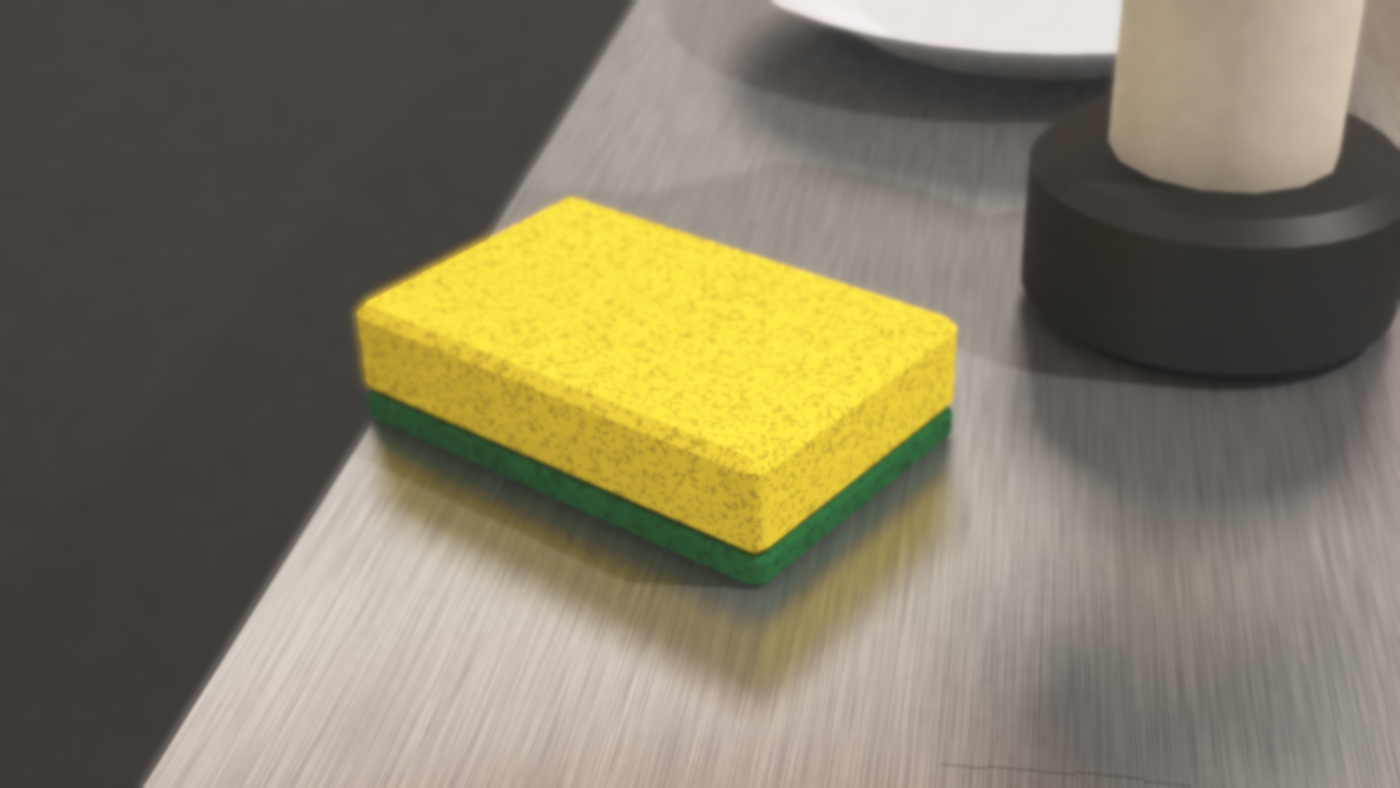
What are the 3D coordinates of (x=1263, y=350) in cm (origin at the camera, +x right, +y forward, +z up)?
(10.8, 34.5, 0.8)

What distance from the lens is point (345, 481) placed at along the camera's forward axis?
332mm

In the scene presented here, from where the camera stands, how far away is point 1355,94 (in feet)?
1.57

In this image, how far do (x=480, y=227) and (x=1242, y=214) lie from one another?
6.192 feet

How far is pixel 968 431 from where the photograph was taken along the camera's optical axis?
0.34 m

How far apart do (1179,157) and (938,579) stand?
104mm

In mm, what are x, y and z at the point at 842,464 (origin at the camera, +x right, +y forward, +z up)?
(24, 308, -12)

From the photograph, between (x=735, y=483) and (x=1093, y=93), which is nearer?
(x=735, y=483)

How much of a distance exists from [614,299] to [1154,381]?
10.8 cm

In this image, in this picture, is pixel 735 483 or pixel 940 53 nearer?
pixel 735 483

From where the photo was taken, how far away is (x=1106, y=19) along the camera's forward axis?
1.719 feet

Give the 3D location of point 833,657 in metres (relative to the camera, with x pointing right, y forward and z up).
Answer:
(0.021, 0.284, -0.042)

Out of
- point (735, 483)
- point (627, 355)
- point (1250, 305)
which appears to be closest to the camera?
point (735, 483)

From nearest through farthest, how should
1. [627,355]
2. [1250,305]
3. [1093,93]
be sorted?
[627,355] → [1250,305] → [1093,93]

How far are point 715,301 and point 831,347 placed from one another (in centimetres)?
2.8

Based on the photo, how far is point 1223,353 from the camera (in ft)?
1.14

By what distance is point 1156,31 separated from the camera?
341 mm

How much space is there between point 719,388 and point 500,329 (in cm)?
4.6

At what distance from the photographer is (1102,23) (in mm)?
521

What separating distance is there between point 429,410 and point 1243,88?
163mm

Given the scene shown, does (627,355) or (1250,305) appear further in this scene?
(1250,305)

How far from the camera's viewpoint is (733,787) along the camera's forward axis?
0.852 ft

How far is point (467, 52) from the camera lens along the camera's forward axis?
2.71 m
